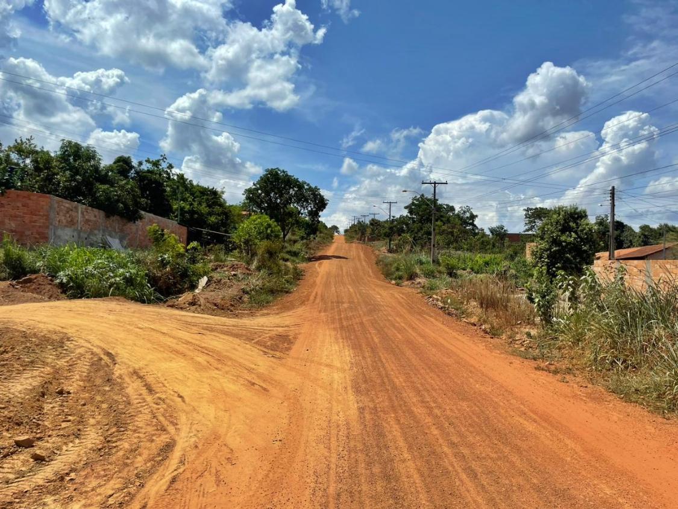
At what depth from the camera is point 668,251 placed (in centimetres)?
3531

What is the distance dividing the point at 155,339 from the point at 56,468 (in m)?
3.60

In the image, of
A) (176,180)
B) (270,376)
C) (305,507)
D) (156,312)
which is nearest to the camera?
(305,507)

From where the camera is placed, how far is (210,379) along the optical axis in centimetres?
552

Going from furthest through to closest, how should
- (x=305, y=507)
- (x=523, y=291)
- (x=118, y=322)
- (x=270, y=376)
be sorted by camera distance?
(x=523, y=291) → (x=118, y=322) → (x=270, y=376) → (x=305, y=507)

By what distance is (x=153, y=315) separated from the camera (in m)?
8.63

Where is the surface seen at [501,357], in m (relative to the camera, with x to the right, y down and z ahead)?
(3.27, 2.07, 7.61)

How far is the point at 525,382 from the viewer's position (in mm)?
6094

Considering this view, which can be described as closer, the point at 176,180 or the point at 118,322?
the point at 118,322

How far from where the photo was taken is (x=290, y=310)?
41.7ft

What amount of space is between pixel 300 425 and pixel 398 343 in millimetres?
4396

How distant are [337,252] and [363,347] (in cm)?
3994

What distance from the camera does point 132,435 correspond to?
388 centimetres

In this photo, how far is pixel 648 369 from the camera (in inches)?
225

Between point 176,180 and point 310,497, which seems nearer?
point 310,497

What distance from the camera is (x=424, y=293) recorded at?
1653 centimetres

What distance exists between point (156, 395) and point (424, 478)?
334 cm

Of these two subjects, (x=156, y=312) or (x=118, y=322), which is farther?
(x=156, y=312)

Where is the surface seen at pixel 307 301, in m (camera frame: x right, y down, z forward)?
(-1.21, 1.81, 14.63)

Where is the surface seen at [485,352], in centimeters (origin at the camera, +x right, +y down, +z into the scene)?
(307, 205, 793)

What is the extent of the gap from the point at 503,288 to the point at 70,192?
19045mm

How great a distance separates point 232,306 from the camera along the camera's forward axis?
12320 mm

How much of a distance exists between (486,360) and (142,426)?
19.4 feet
